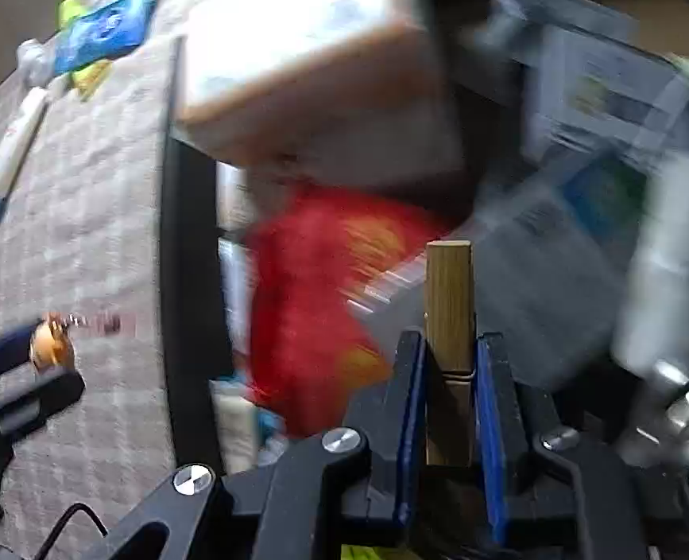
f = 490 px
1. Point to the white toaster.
I can't see the white toaster here.
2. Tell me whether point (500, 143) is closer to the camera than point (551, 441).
No.
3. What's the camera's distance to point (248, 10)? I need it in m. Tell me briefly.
0.195 m or so.
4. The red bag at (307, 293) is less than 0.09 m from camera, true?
No.
